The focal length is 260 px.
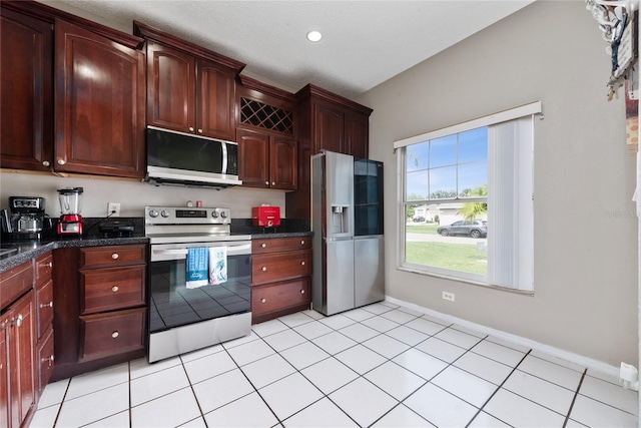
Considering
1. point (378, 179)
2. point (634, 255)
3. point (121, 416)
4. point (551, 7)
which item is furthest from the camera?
point (378, 179)

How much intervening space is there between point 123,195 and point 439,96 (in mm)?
3299

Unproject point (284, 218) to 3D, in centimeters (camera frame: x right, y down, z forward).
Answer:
(-48, 5, 342)

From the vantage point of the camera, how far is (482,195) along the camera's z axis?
2.47m

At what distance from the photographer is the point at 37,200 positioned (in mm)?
1873

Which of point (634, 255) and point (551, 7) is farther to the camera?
point (551, 7)

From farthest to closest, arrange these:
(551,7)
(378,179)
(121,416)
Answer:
(378,179), (551,7), (121,416)

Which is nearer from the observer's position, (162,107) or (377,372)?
(377,372)

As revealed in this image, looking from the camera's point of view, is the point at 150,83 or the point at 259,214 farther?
the point at 259,214

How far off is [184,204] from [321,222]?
1.43 m

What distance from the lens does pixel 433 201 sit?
2855mm

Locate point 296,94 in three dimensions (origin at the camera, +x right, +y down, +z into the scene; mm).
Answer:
(-290, -1469, 3145)

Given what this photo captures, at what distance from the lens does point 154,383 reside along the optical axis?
5.49 ft

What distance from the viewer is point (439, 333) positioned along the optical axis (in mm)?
2385

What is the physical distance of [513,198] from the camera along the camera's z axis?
2.21m

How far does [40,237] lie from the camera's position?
75.3 inches

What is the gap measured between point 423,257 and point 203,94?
9.49 feet

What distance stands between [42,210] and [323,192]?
2308 mm

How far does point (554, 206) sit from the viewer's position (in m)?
2.01

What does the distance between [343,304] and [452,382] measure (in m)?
1.36

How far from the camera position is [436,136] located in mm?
2744

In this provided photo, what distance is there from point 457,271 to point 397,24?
2431 millimetres

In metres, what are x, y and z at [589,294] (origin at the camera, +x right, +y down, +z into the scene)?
(1.95, 0.58, 1.85)
